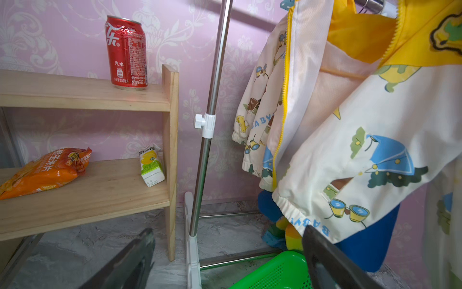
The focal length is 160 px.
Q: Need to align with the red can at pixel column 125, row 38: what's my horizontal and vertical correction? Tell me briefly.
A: You'd go 0.183 m left and 0.112 m up.
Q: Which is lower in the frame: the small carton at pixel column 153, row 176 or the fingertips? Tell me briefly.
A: The fingertips are lower in the frame.
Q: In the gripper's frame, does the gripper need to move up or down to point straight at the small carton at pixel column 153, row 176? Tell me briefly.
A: It's down in the gripper's frame.
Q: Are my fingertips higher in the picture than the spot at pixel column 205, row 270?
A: Yes.
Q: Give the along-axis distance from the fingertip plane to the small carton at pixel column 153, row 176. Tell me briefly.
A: 0.257 m ahead.
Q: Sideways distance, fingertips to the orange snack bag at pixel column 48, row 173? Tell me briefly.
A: 0.367 m left, more or less.
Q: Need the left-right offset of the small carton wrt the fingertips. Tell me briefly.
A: Something like 0.187 m left.
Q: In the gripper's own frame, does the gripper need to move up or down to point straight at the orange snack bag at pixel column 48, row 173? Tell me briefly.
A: The gripper should go down.
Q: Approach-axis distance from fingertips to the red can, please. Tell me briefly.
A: Roughly 0.271 m.
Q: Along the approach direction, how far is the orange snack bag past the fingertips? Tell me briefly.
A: About 0.205 m along the axis.
